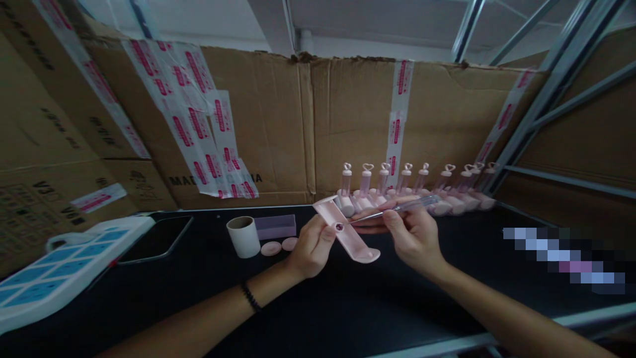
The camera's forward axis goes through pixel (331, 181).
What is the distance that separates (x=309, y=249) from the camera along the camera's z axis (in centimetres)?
22.0

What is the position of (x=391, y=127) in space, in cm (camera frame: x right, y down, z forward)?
(16.8, -19.9, 45.0)

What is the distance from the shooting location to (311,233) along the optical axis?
232mm

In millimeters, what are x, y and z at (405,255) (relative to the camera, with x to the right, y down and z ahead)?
(87, 116, 191)

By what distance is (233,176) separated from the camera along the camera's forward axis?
454mm

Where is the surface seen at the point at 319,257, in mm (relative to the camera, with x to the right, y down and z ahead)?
(-15, 132, 211)

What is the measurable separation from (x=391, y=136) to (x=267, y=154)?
1.148 feet

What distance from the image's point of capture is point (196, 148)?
40.0 centimetres

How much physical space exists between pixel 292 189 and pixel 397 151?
0.358 meters

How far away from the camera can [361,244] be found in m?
0.240

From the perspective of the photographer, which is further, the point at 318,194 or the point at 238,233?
the point at 318,194

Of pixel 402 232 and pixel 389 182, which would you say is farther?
pixel 389 182

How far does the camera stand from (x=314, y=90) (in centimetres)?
37.5

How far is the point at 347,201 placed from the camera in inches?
17.56

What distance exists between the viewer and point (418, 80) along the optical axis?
0.393m

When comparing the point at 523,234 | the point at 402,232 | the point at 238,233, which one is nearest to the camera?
the point at 402,232

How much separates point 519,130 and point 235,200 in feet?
3.055

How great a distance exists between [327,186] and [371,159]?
0.578ft

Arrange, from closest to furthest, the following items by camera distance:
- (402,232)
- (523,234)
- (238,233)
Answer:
(402,232), (238,233), (523,234)

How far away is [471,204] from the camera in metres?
0.494

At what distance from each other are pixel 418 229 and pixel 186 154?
539 mm

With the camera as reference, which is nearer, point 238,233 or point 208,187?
point 238,233

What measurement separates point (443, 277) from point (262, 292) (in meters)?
0.218
